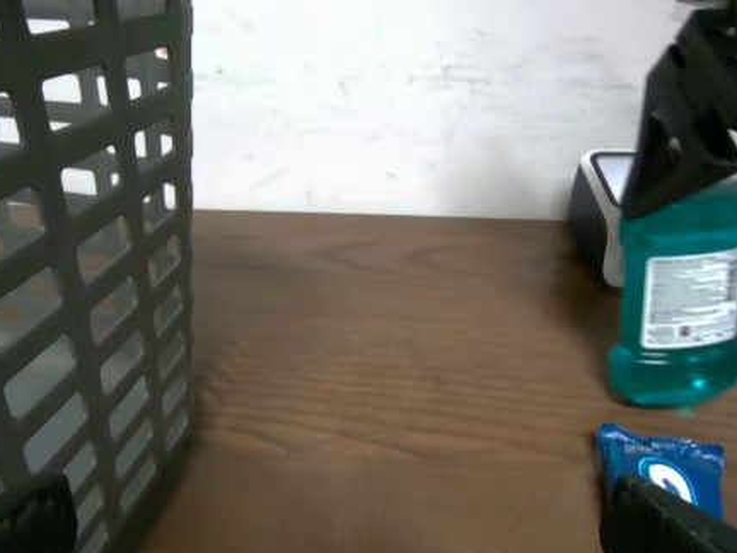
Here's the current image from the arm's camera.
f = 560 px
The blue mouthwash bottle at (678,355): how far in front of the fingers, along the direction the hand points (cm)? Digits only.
20.9
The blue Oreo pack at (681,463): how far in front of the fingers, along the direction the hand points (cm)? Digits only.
14.9
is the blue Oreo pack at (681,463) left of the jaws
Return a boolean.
false
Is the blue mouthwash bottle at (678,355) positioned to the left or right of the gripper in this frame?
right
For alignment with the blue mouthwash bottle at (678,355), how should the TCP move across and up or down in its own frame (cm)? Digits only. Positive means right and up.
(20.3, -9.6)
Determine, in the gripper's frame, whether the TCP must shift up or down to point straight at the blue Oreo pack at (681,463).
down
